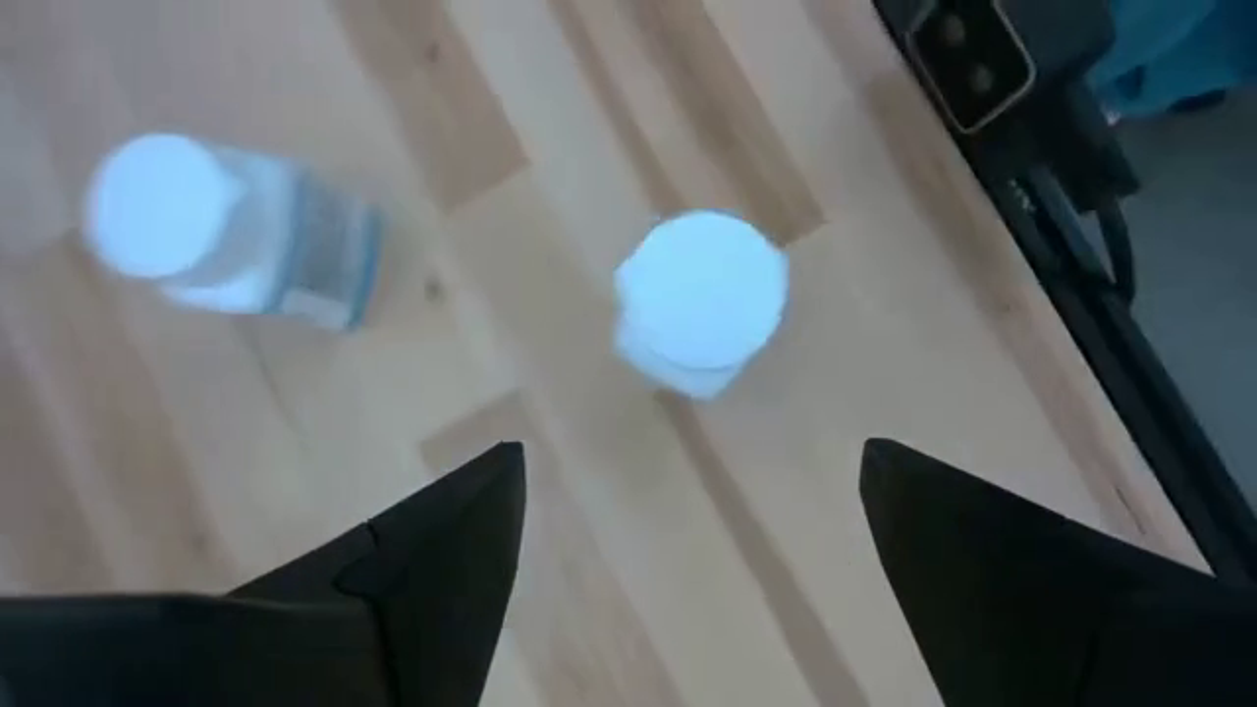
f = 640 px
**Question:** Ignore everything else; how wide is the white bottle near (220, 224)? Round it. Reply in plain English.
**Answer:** Edge to edge, the white bottle near (220, 224) spans 2 inches.

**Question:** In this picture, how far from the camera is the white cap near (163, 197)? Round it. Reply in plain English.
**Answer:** In camera coordinates, the white cap near (163, 197) has a depth of 7 inches.

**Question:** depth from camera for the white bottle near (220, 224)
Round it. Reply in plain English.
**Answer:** Relative to the camera, the white bottle near (220, 224) sits at a depth of 7 inches.

